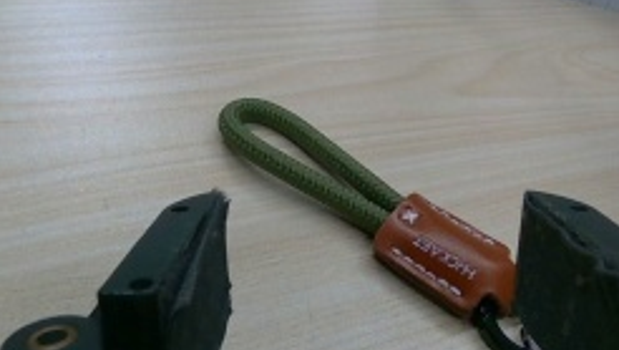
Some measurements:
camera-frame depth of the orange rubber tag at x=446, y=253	0.14 m
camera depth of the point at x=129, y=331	0.07 m
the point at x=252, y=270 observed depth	0.14 m
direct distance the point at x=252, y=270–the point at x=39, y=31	0.13 m
